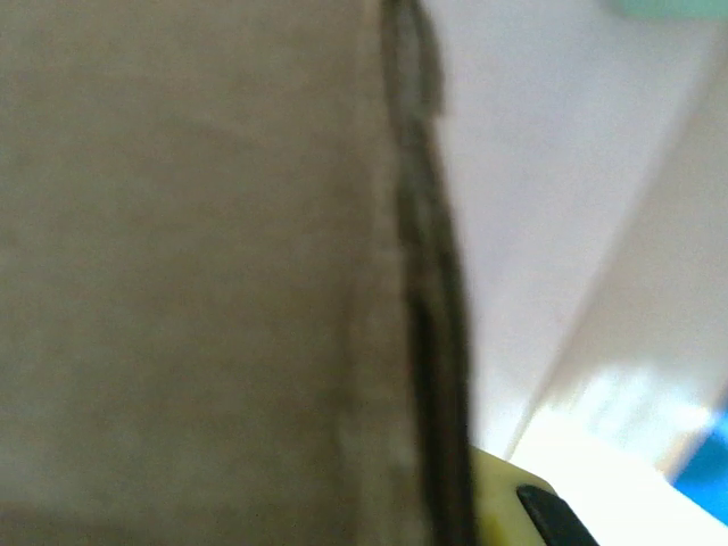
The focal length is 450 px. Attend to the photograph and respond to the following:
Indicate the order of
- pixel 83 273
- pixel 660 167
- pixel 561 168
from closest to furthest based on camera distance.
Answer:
1. pixel 83 273
2. pixel 561 168
3. pixel 660 167

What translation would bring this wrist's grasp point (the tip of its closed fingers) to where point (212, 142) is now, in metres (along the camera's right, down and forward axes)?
(-0.057, -0.082, 0.073)

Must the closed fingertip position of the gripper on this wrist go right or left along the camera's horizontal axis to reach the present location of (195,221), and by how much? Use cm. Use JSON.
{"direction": "left", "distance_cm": 6.8}

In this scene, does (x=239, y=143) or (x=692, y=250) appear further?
(x=692, y=250)

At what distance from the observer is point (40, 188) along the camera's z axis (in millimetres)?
142

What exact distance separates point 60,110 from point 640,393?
51.1 cm

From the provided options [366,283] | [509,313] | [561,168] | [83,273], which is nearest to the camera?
[83,273]

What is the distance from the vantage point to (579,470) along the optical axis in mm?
488

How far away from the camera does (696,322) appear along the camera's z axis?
40.8 cm

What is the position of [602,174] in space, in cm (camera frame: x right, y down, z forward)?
(18.8, -7.7, 34.6)

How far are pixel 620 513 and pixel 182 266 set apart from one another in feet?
1.65

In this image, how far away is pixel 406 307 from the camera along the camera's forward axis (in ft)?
0.89

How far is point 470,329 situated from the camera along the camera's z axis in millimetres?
338

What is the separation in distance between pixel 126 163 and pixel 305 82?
7.4 cm

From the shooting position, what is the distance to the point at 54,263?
0.507 ft

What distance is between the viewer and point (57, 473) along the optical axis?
192 mm

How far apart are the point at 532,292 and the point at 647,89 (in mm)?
174

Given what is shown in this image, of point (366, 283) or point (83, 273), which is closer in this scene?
point (83, 273)

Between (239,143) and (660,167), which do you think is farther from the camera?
(660,167)

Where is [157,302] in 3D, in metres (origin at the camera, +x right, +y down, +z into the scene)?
(-0.084, 0.012, 0.183)

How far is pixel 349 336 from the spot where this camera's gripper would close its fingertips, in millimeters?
167

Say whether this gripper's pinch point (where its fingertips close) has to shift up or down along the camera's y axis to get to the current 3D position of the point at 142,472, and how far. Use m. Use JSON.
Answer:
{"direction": "down", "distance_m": 0.064}

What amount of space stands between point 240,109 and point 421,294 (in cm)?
16.2

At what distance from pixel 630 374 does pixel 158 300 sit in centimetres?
45.5

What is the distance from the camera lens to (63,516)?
0.20m

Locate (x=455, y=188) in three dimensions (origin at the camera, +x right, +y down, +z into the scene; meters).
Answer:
(0.054, -0.049, 0.256)

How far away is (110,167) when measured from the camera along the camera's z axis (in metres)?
0.15
